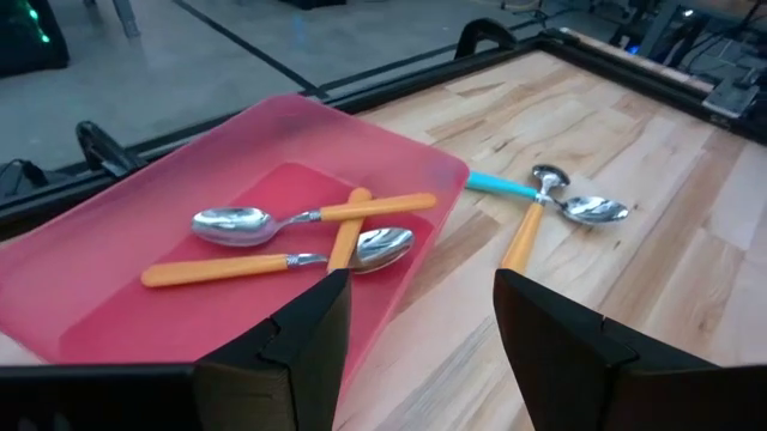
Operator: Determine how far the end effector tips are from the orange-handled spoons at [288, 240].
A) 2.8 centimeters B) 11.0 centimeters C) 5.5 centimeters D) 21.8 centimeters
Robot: D
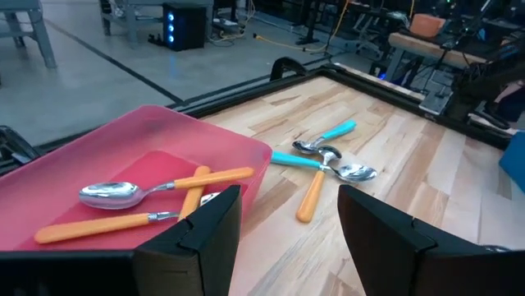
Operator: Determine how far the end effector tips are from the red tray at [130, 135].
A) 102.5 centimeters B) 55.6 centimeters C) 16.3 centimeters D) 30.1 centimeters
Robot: D
